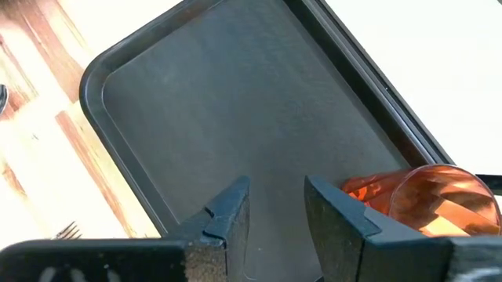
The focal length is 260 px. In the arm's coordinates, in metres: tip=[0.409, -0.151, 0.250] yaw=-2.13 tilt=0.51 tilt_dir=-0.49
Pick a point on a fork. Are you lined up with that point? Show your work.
Fork: pixel (70, 233)
Where the gripper would land: (269, 182)
Offset right in the picture: about -0.283 m
Offset up in the picture: about -0.072 m
Picture right, in the arm's axes = (cos(yaw), sin(yaw)) = (cos(-2.13), sin(-2.13)) = (-0.531, -0.848)
Picture up, in the arm's axes = (-sin(yaw), cos(yaw)) = (0.848, -0.531)
Move = offset right * picture right + offset up * picture up = -0.283 * (-0.531, -0.848) + (-0.072) * (0.848, -0.531) = (0.089, 0.278) m
Goal = tip + move = (0.409, -0.151) + (0.089, 0.278) = (0.498, 0.127) m
Length of the move = sqrt(0.089^2 + 0.278^2) = 0.292 m
Lined up (within 0.02 m)? 0.292 >= 0.02, so no
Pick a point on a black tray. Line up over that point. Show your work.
Black tray: pixel (241, 90)
Where the gripper would land: (269, 182)
Offset right in the picture: about -0.042 m
Offset up in the picture: about 0.137 m
Picture right, in the arm's axes = (cos(yaw), sin(yaw)) = (cos(-2.13), sin(-2.13)) = (-0.531, -0.848)
Picture up, in the arm's axes = (-sin(yaw), cos(yaw)) = (0.848, -0.531)
Move = offset right * picture right + offset up * picture up = -0.042 * (-0.531, -0.848) + 0.137 * (0.848, -0.531) = (0.138, -0.037) m
Goal = tip + move = (0.409, -0.151) + (0.138, -0.037) = (0.547, -0.188) m
Length of the move = sqrt(0.138^2 + (-0.037)^2) = 0.143 m
Lined up already (within 0.02 m)? 0.143 >= 0.02, so no
